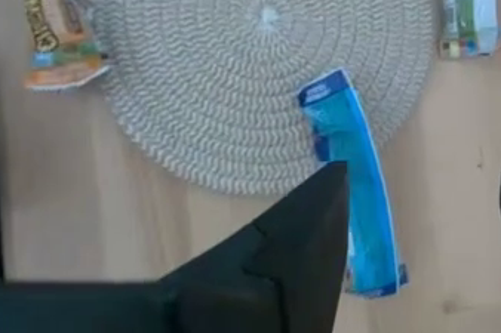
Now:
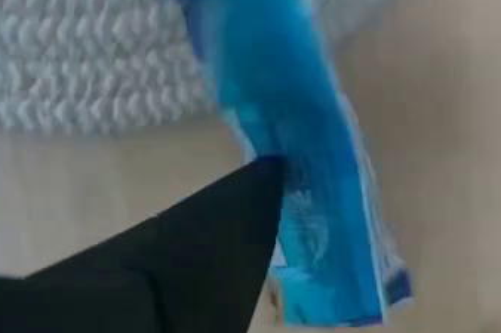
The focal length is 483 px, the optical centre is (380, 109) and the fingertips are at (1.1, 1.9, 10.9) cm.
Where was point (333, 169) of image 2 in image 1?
[374, 205]
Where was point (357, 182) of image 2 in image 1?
[387, 213]
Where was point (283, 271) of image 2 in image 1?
[353, 257]
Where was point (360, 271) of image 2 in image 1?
[388, 258]
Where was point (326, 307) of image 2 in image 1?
[372, 276]
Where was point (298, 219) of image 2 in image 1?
[359, 228]
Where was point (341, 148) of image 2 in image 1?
[380, 195]
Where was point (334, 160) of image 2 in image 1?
[377, 202]
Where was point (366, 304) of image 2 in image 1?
[391, 276]
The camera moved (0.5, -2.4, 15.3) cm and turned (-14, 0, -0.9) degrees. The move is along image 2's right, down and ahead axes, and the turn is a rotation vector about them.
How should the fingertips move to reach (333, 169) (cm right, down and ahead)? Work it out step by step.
In image 1: (374, 205)
Lens distortion: small
Without the rotation = (374, 205) rotated by (14, 0, 0.9) degrees = (374, 86)
Parallax in y = 86 - 169 = -83 px
Pixels from centre = 86 - 109 = -23 px
Depth = (focal length × move down - pixels from centre × move ahead) / parallax = (483 × (-2.4) - (-23) × 15.3) / (-83) = (-1159.2 - (-351.9)) / (-83) = -807.3 / (-83) = 9.7 cm
Right of the camera = (x - centre x) × depth / focal length = (333 - 380) × 9.7 / 483 = -0.9 cm
Down from the camera = (y - centre y) × depth / focal length = (169 - 109) × 9.7 / 483 = 1.2 cm
Offset = (right, down, depth) - fingertips = (-0.9, 1.2, 9.7) - (1.1, 1.9, 10.9) = (-2.0, -0.7, -1.2) cm
Between the fingers? maybe
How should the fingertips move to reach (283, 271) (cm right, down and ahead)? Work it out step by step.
In image 1: (353, 257)
Lens distortion: small
Without the rotation = (353, 257) rotated by (14, 0, 0.9) degrees = (353, 134)
Parallax in y = 134 - 271 = -137 px
Pixels from centre = 134 - 109 = 25 px
Depth = (focal length × move down - pixels from centre × move ahead) / parallax = (483 × (-2.4) - 25 × 15.3) / (-137) = (-1159.2 - 382.5) / (-137) = -1541.7 / (-137) = 11.3 cm
Right of the camera = (x - centre x) × depth / focal length = (283 - 380) × 11.3 / 483 = -2.3 cm
Down from the camera = (y - centre y) × depth / focal length = (271 - 109) × 11.3 / 483 = 3.8 cm
Offset = (right, down, depth) - fingertips = (-2.3, 3.8, 11.3) - (1.1, 1.9, 10.9) = (-3.4, 1.9, 0.4) cm
Between the fingers? no
